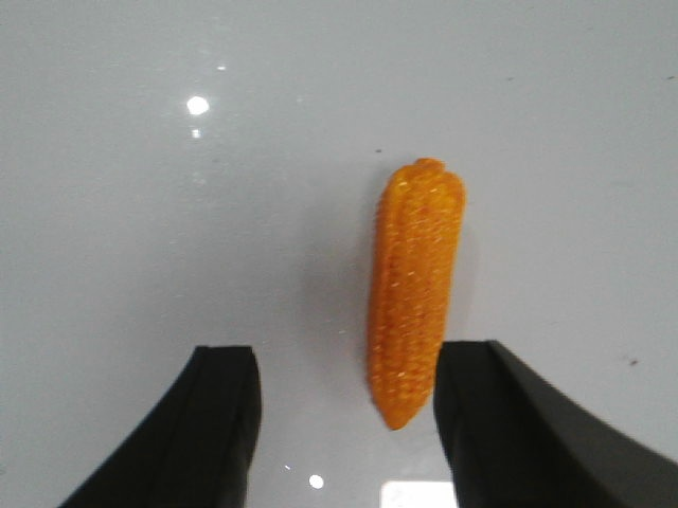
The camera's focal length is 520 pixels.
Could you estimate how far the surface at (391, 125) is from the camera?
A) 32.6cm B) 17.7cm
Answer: A)
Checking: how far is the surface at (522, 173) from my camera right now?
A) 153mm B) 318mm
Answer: B)
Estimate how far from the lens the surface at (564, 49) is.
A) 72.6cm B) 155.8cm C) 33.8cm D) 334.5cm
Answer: C)
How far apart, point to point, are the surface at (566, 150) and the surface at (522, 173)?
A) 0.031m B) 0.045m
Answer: A)
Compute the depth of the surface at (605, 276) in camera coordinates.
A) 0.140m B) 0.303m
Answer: B)
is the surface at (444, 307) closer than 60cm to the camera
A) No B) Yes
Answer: B)
